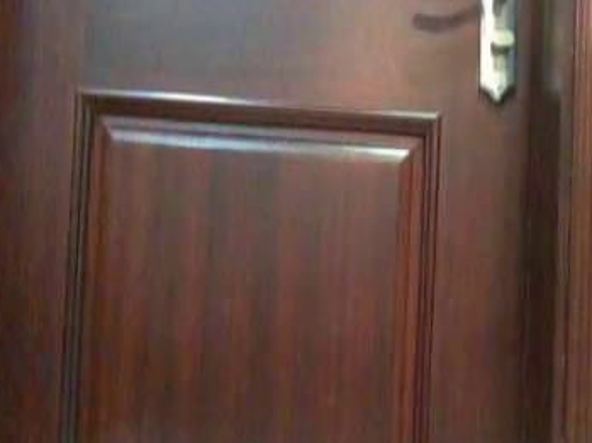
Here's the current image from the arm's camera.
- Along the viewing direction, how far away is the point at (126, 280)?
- 69.7 cm
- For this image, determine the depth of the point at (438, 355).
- 64.7 cm
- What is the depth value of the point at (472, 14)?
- 68.8 cm
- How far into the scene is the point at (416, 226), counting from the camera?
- 66.9 cm
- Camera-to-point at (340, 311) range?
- 66.8 cm
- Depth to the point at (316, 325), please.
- 66.9 cm
